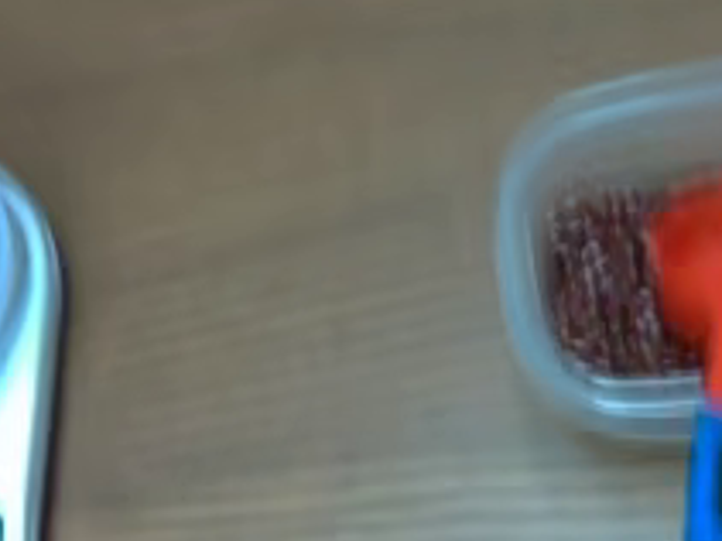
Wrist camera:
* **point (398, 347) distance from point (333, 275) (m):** 0.043
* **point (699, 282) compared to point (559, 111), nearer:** point (699, 282)
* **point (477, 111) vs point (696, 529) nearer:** point (696, 529)
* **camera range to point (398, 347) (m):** 0.427
